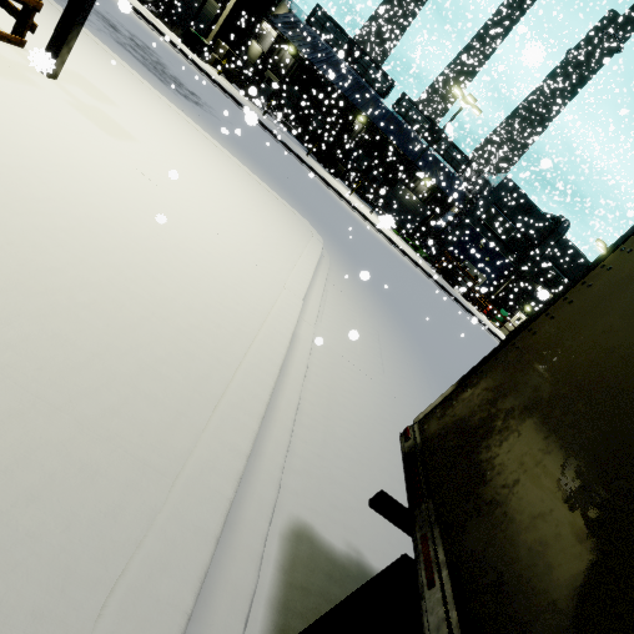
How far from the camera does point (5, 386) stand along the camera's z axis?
6.84 ft

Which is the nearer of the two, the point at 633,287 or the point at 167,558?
the point at 633,287

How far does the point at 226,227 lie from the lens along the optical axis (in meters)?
6.00

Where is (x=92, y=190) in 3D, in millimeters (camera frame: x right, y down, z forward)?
(-2235, -1269, 4165)

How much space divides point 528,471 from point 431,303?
16.7 m

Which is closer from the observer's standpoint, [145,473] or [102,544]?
[102,544]

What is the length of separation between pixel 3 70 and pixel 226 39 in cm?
3650

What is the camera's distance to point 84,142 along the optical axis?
4883mm

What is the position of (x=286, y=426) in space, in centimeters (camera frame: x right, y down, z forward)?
(-27, 101, 369)

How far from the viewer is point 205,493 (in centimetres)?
230

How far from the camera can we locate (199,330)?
3555mm

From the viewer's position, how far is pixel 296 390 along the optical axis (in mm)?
4271

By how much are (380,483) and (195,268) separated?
2.99 m

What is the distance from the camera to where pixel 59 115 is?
4.97 meters

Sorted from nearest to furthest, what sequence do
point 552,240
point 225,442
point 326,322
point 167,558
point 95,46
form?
point 167,558, point 225,442, point 326,322, point 95,46, point 552,240

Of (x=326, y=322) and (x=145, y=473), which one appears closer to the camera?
(x=145, y=473)

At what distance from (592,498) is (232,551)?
77.8 inches

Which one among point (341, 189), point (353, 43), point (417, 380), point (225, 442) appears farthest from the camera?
point (353, 43)

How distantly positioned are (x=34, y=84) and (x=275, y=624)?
6360 mm

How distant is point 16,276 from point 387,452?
3936mm

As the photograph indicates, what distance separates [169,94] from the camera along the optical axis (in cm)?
1220

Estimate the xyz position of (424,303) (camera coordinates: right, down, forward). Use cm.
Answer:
(449, -54, 1628)

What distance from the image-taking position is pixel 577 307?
1.97 metres
